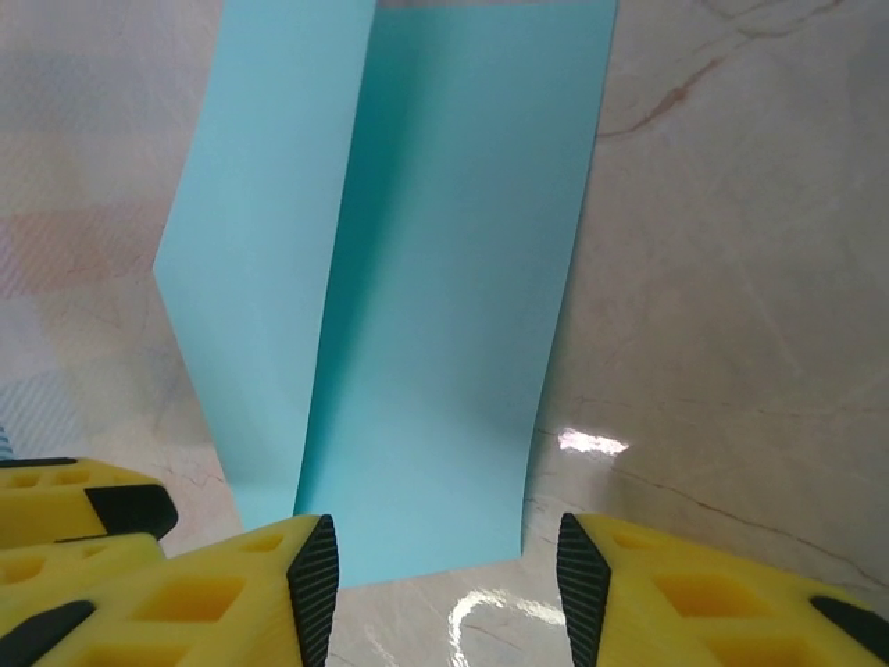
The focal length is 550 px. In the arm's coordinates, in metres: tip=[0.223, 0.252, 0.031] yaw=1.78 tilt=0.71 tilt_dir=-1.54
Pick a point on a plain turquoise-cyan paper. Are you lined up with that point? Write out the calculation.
Plain turquoise-cyan paper: at (479, 100)
Spot straight below the gripper: (517, 483)
Gap right in the picture ≈ -0.010 m
Gap up in the picture ≈ 0.071 m
Picture right, in the arm's axes = (cos(yaw), sin(yaw)) = (cos(1.78), sin(1.78)) = (-0.208, 0.978)
Picture up, in the arm's axes = (-sin(yaw), cos(yaw)) = (-0.978, -0.208)
Move = gap right × picture right + gap up × picture up = -0.010 × (-0.208, 0.978) + 0.071 × (-0.978, -0.208) = (-0.067, -0.025) m
Goal = tip + move = (0.223, 0.252) + (-0.067, -0.025) = (0.156, 0.227) m
Distance to move = √((-0.067)² + (-0.025)²) = 0.072 m
Lined up (within 0.02 m)? 0.072 ≥ 0.02, so no
